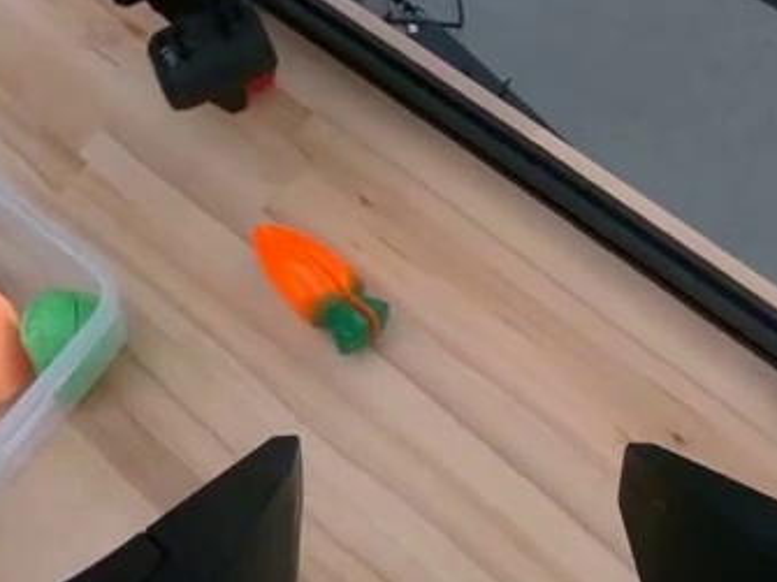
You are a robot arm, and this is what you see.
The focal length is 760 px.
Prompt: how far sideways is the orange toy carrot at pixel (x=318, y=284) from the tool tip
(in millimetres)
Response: Roughly 45 millimetres to the left for the orange toy carrot at pixel (x=318, y=284).

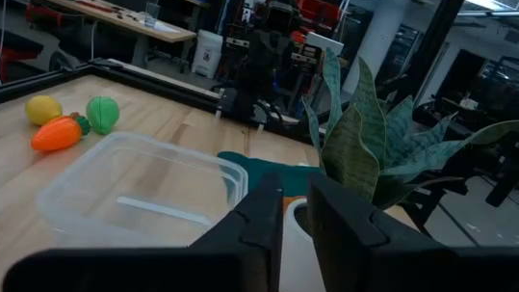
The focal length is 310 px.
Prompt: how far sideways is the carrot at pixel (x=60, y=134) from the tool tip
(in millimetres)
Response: Roughly 280 millimetres to the left for the carrot at pixel (x=60, y=134).

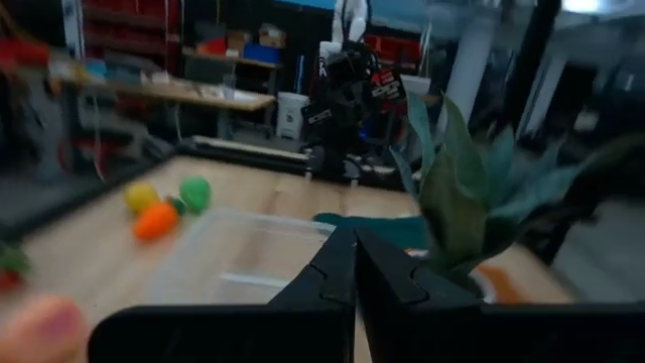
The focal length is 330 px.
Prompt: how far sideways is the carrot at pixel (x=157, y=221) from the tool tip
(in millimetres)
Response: Roughly 232 millimetres to the left for the carrot at pixel (x=157, y=221).

